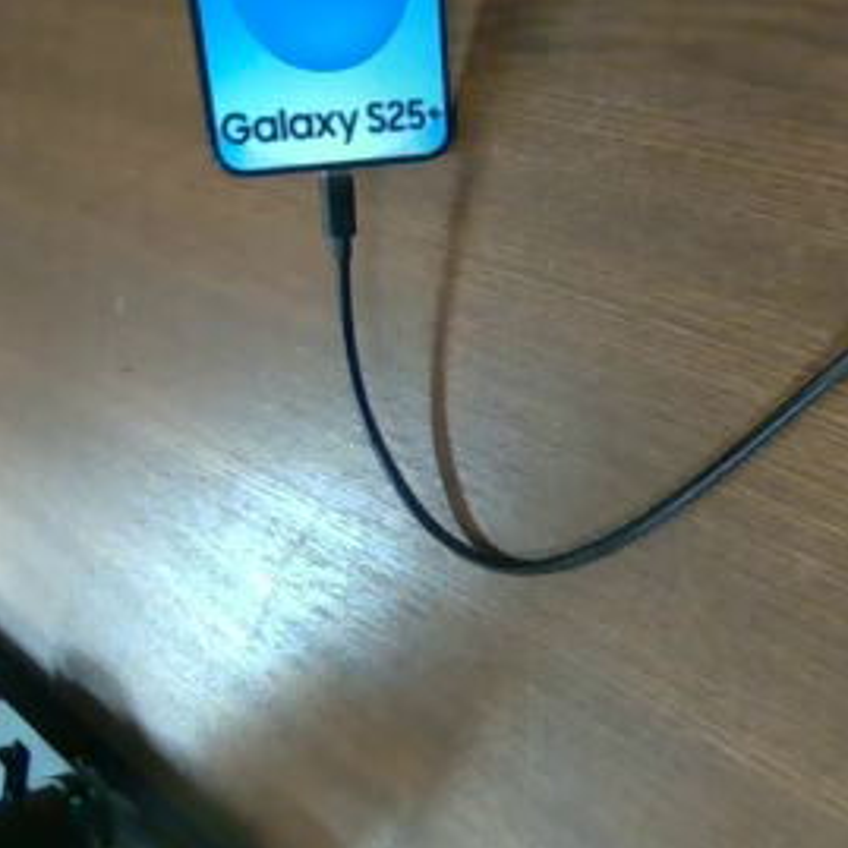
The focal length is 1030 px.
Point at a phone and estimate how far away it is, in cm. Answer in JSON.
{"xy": [316, 36], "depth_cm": 28.7}
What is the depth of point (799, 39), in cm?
25.6
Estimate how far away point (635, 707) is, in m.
0.299
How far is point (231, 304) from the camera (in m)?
0.402
